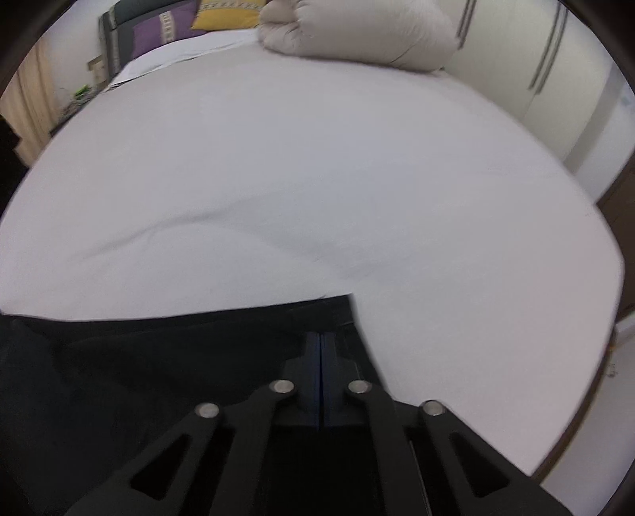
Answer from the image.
<question>Depth reading at pixel <449, 420> (cm)? Answer in JSON.</question>
<answer>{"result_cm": 6}</answer>
<question>For pixel <170, 341> and pixel <441, 446>, how much farther from the camera is the first (cm)? Answer in JSON.</question>
<answer>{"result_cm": 10}</answer>
<question>Camera distance of pixel <344, 391> (cm)? Answer in JSON.</question>
<answer>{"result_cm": 8}</answer>
<question>Camera distance of pixel <302, 406> (cm)? Answer in JSON.</question>
<answer>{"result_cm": 7}</answer>
<question>the camera and pixel <253, 410> more than 5 centimetres apart? Answer in JSON.</question>
<answer>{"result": true}</answer>
